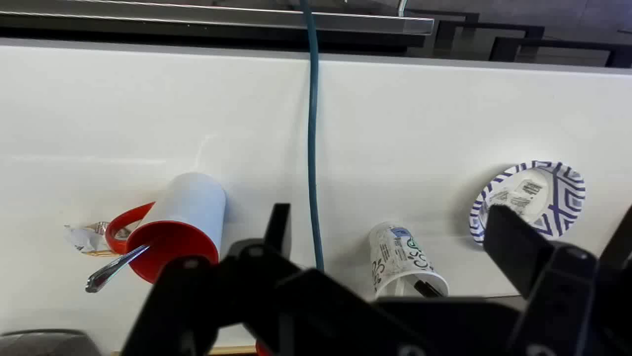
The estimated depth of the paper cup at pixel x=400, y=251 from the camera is 44.5 cm.
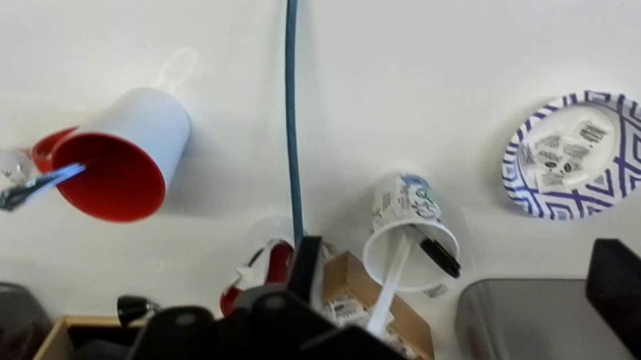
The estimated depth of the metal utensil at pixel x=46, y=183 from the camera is 41.2 cm.
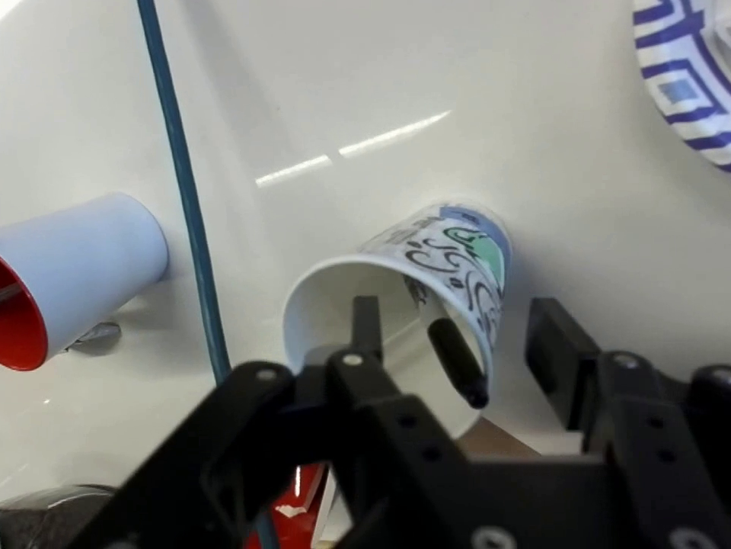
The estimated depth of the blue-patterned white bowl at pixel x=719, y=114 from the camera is 21.4 cm.
